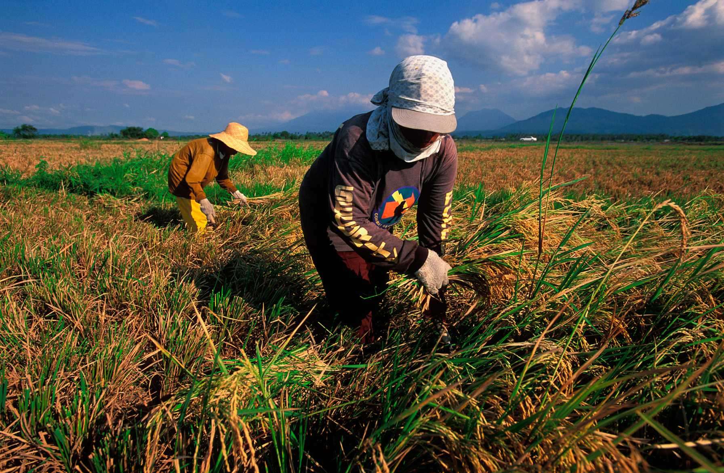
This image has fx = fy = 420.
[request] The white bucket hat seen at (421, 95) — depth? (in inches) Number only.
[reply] 51.8
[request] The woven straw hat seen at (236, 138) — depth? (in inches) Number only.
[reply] 130.0
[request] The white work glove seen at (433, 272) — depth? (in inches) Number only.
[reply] 59.7
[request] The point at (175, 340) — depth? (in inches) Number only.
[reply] 61.9
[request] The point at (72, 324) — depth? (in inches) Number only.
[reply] 65.0
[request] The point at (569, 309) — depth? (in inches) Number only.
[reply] 55.7
